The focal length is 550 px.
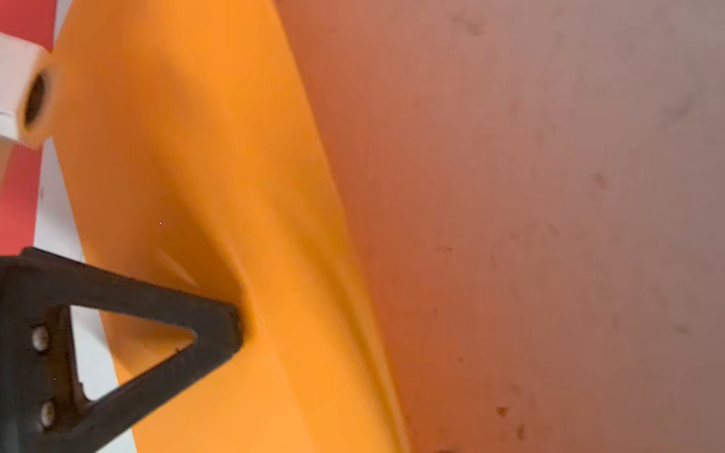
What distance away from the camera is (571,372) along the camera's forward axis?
131 millimetres

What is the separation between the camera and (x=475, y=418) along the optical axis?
0.144 metres

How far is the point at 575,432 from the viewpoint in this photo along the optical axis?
0.433 feet

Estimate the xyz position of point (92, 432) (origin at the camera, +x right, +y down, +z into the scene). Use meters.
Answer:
(-0.083, 0.060, 0.159)

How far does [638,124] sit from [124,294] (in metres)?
0.139

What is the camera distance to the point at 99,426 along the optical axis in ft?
0.525

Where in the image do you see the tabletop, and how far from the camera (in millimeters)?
(641, 109), 119 millimeters

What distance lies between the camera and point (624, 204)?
0.402 ft

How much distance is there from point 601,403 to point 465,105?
63 mm

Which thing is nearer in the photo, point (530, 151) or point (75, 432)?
point (530, 151)

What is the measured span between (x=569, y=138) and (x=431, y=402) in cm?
6.7

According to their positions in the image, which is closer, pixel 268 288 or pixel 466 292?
pixel 466 292

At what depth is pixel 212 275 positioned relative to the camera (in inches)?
7.46

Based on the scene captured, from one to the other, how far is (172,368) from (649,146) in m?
0.134

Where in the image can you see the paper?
[217, 109]

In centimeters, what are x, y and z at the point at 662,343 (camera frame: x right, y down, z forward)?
(5.2, 1.9, 12.2)

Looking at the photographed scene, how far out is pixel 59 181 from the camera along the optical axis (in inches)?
10.35

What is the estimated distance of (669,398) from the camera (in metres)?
0.122

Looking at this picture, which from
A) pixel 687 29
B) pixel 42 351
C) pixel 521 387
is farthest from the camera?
pixel 42 351
